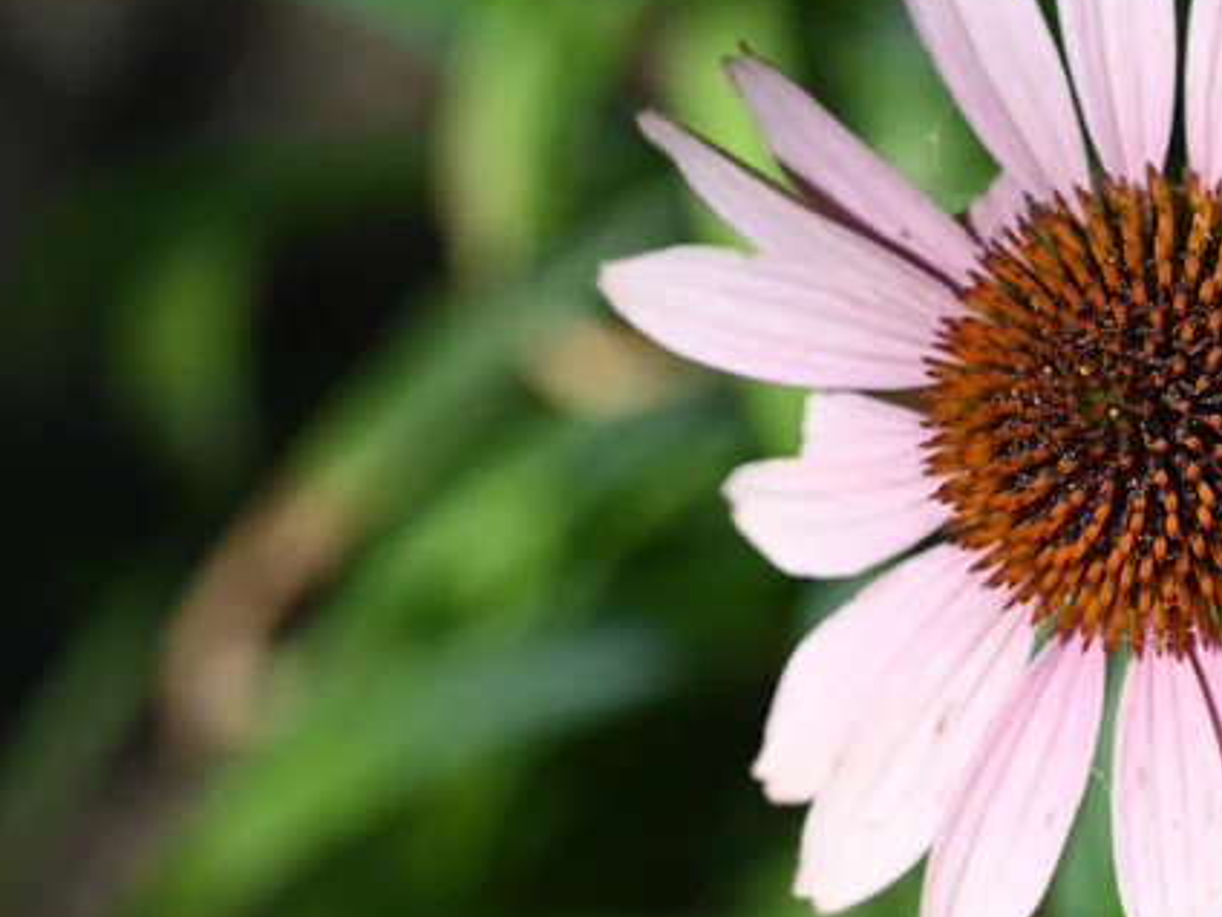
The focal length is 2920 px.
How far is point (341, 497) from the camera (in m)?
0.299
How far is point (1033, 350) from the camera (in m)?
0.203
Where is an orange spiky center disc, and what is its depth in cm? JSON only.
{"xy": [1160, 410], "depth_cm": 20.0}
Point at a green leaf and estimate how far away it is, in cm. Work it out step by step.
Position in the image: (381, 762)
Opposite edges: (145, 889), (635, 635)
Span in the image = √((635 − 145)² + (889 − 635)²) = 552 px
True span ≈ 5.3 cm
Depth = focal length × true span ÷ span in the image = 2920 × 5.3 ÷ 552 = 28.0 cm
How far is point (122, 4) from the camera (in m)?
0.367
